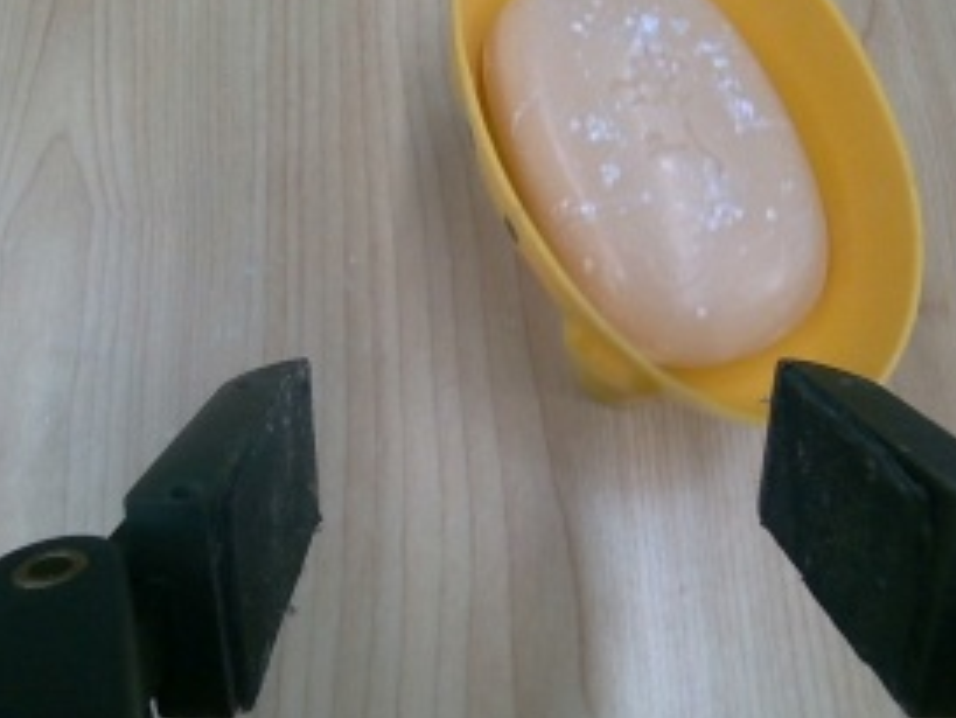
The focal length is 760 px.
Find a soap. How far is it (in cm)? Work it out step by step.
Location: (646, 134)
Opposite edges: (537, 221), (778, 100)
Apparent size = √((778 - 537)² + (221 - 100)²) = 270 px
True size ≈ 5.5 cm
Depth = focal length · true size / apparent size = 760 · 5.5 / 270 = 15.5 cm
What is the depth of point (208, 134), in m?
0.198
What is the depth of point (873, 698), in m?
0.166
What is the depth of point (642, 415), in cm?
18.1
